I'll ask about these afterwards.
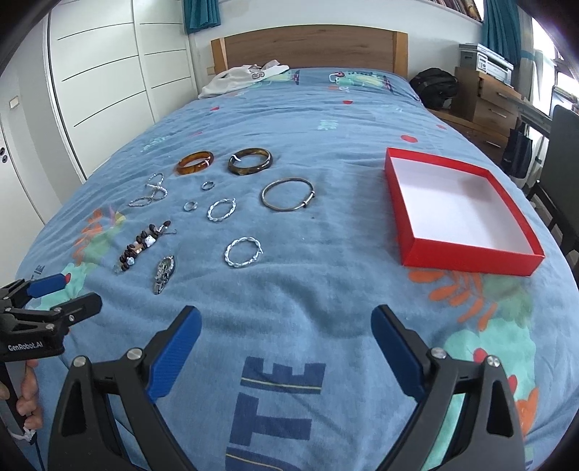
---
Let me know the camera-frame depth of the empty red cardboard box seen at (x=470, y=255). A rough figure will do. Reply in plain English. Roughly 16 centimetres.
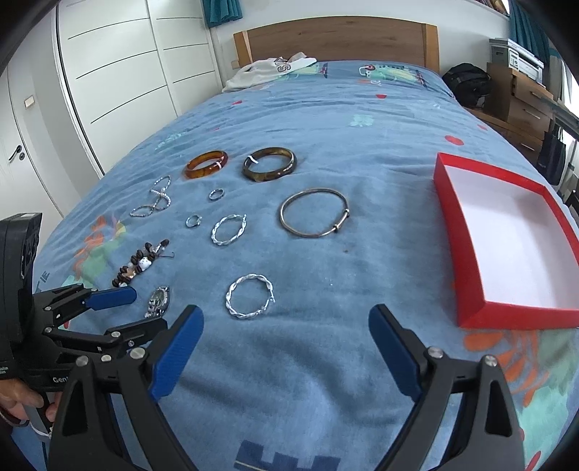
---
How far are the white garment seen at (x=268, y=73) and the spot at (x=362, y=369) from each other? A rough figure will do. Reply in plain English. Somewhere around 147 centimetres.
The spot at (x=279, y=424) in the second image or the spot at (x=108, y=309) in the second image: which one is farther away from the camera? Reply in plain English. Looks like the spot at (x=108, y=309) in the second image.
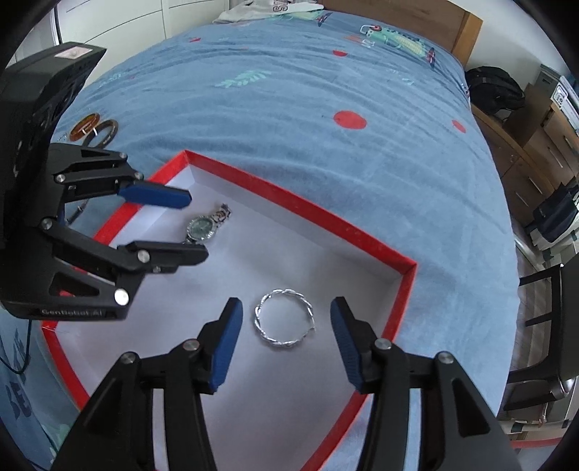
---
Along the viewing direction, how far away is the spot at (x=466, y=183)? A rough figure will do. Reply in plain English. Approximately 22 centimetres.
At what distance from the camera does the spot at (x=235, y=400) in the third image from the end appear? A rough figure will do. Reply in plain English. 13 centimetres from the camera.
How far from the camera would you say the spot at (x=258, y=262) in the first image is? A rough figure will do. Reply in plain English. Somewhere near 21 centimetres.
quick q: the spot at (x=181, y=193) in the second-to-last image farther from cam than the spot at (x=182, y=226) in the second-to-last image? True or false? True.
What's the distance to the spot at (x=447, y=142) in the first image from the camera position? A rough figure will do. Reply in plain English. It's roughly 43 centimetres from the lens.
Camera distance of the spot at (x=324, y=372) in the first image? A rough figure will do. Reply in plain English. Around 14 centimetres.
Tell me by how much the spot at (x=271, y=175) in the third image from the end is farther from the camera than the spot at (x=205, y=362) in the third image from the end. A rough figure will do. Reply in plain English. The gap is 16 centimetres.
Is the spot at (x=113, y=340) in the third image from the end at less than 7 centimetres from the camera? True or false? False.
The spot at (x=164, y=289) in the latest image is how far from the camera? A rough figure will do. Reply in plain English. I'd estimate 14 centimetres.
